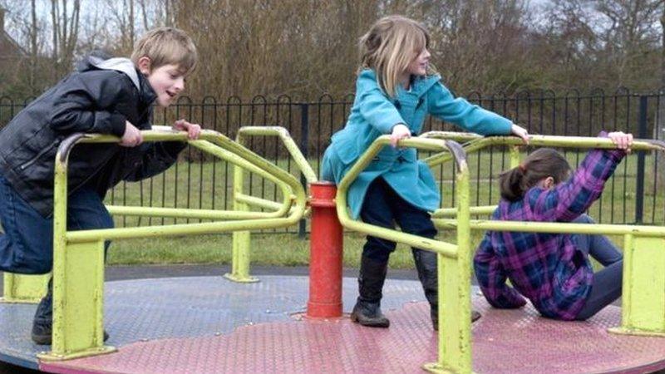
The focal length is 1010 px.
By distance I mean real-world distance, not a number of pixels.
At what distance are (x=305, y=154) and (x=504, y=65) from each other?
16636mm

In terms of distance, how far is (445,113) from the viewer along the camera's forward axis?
4.43 metres

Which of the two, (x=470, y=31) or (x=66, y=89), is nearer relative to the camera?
(x=66, y=89)

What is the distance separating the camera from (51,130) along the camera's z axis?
3740mm

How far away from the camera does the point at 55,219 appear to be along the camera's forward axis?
3588 millimetres

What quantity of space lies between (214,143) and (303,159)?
424mm

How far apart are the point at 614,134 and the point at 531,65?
2280 centimetres

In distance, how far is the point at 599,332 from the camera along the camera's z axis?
4348 millimetres

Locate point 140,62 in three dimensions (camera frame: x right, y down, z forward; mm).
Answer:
(-740, -480, 3916)

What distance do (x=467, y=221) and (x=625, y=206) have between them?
29.0 ft

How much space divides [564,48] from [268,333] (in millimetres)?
24238

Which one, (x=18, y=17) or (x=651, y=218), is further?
(x=18, y=17)

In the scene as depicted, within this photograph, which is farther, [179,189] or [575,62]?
[575,62]

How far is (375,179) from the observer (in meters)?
4.29

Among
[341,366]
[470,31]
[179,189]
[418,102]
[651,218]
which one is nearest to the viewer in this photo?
[341,366]

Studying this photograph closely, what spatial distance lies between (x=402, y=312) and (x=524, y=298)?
0.65 metres

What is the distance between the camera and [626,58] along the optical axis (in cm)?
2480

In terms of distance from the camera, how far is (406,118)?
14.2 ft

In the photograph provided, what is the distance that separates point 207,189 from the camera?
14.1 metres

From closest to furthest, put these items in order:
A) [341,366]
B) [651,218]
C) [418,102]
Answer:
[341,366]
[418,102]
[651,218]

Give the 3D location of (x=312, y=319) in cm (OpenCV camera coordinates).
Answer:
(-9, 59, 452)

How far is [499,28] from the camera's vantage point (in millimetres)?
25438

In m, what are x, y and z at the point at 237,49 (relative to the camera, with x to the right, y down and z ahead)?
(-1.71, -2.48, 18.25)
